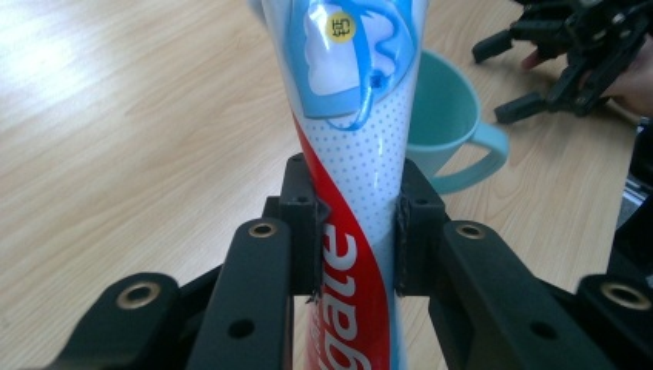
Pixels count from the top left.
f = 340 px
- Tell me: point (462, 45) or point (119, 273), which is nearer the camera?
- point (119, 273)
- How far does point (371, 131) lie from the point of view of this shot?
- approximately 8.0 cm
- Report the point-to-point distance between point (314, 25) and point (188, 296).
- approximately 6.4 cm
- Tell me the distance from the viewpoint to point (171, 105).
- approximately 28.7 cm
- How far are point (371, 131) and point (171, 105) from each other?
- approximately 25.8 cm
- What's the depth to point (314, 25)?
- approximately 7.3 cm
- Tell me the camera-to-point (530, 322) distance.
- approximately 5.2 cm
